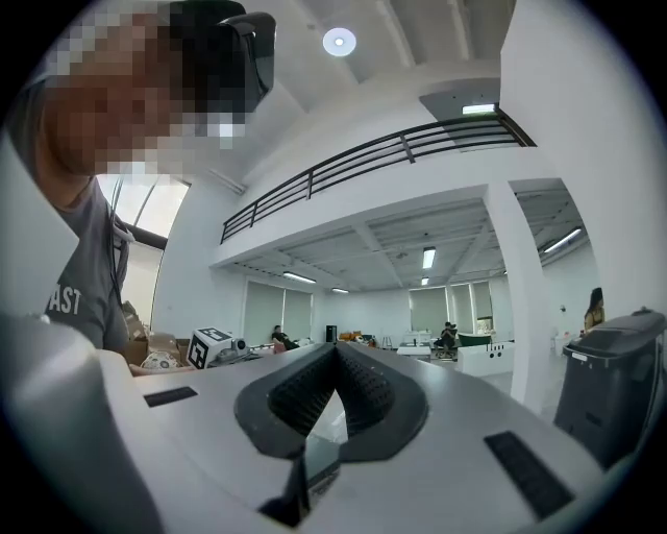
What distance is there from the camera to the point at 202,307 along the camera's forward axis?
10.087ft

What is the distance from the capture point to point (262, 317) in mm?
4675

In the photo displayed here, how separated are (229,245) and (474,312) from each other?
27.033 feet

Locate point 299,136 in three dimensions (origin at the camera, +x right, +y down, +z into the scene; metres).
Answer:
(-0.821, -3.055, 3.029)

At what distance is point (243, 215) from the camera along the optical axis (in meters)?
3.30

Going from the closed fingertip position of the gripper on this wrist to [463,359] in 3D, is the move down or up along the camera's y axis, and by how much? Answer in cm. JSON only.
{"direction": "down", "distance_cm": 207.6}

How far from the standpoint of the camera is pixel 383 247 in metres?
2.95

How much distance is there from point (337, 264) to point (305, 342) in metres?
3.66

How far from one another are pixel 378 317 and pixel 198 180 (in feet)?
25.68

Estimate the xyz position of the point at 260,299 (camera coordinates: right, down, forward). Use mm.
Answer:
(-2409, 1091, 4741)

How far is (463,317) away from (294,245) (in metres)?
6.62

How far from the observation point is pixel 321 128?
277.3 centimetres

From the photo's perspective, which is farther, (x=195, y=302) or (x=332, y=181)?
(x=195, y=302)

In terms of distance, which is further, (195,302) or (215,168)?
(215,168)

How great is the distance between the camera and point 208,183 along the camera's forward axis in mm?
3408

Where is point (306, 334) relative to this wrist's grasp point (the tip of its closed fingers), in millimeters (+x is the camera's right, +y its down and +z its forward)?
(-1190, 2896, 6322)

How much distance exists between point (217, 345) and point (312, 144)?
3828mm

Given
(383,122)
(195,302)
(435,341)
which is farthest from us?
(435,341)

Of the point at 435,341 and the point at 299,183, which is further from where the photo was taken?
the point at 435,341

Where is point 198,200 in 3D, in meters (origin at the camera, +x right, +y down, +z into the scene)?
(-3.532, -1.698, 3.151)

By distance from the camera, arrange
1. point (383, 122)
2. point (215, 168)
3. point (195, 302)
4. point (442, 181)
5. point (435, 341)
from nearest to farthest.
1. point (442, 181)
2. point (383, 122)
3. point (195, 302)
4. point (215, 168)
5. point (435, 341)

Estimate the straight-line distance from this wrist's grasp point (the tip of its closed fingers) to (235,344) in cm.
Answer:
24.6

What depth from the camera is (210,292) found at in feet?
10.85

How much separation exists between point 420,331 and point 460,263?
334.6cm

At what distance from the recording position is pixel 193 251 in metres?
3.02

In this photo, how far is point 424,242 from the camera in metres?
2.49

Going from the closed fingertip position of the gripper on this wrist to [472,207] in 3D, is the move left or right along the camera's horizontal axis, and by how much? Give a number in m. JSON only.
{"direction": "right", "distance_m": 1.856}
